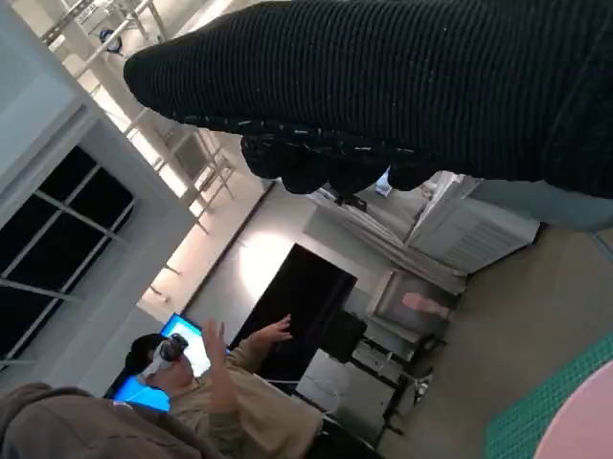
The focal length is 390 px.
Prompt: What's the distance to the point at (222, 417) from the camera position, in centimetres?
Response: I'd say 104 cm.

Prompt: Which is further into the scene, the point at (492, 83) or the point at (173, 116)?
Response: The point at (173, 116) lies farther out.

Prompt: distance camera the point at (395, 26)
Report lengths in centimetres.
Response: 7 cm, roughly.

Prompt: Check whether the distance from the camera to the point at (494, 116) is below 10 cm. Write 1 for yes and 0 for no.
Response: 1

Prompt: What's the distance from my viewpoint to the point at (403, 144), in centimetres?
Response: Depth: 7 cm.

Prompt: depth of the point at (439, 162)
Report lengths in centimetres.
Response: Around 7 cm.

